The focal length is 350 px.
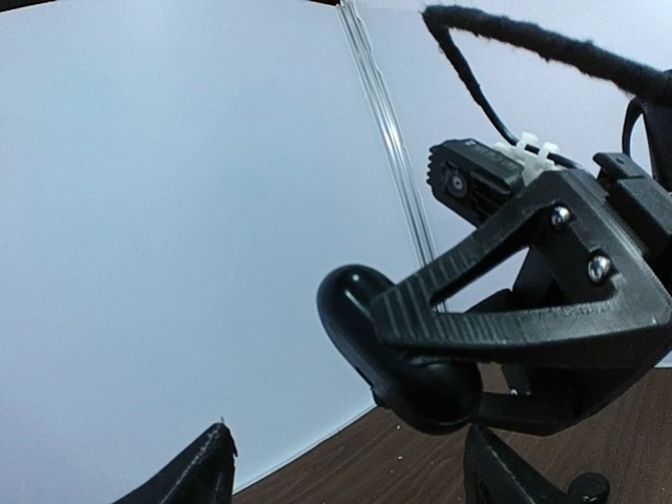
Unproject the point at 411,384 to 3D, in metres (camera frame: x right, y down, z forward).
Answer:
(0.017, 0.031, 0.086)

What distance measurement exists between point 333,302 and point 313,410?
1.925 feet

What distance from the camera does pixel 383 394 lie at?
9.7 centimetres

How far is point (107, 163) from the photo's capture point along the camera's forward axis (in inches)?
18.25

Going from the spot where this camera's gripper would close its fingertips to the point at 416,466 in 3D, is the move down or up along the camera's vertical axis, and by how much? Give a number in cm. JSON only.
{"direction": "down", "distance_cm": 24.4}

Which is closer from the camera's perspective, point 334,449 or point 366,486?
point 366,486

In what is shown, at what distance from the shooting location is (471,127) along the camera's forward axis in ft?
2.145

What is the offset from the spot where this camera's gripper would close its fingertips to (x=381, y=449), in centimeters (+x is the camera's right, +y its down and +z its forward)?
(5.9, 25.2, 42.6)

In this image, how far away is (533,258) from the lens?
0.135 metres

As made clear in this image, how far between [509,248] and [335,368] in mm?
607

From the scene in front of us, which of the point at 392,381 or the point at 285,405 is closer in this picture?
the point at 392,381

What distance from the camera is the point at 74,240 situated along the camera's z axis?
1.399ft

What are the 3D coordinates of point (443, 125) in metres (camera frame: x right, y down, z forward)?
(0.213, -0.296, 0.704)

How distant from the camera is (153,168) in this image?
51.0 cm

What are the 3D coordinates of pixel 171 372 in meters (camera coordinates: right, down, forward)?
(-0.273, 0.172, 0.493)

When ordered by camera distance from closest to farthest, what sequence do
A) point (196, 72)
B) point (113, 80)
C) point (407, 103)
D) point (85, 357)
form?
1. point (85, 357)
2. point (113, 80)
3. point (196, 72)
4. point (407, 103)

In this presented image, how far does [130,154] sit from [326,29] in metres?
0.560

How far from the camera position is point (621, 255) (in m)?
0.077

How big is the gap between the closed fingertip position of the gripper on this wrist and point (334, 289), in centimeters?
4.7

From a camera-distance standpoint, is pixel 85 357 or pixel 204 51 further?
pixel 204 51

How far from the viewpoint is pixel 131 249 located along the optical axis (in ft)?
1.579

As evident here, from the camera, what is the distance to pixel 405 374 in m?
0.087

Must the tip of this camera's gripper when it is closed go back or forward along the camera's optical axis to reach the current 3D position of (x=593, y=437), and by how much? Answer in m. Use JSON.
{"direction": "forward", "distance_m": 0.263}

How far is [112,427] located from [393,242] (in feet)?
2.189

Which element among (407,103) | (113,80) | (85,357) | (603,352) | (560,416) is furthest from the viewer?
(407,103)

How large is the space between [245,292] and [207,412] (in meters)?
0.213

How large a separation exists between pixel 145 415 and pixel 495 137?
0.791 metres
